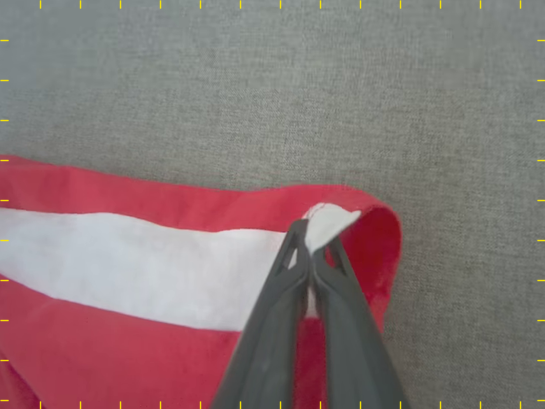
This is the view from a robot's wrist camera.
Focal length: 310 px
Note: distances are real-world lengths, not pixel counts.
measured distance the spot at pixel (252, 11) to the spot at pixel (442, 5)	10.0 cm
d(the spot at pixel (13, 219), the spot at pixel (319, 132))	16.8 cm
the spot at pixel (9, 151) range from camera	23.2 cm
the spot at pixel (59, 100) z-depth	22.1 cm
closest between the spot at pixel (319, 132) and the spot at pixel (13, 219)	the spot at pixel (319, 132)
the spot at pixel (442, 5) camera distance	14.0 cm
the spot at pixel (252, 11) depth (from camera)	17.9 cm
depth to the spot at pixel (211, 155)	17.0 cm
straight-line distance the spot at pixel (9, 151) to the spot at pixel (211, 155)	15.7 cm
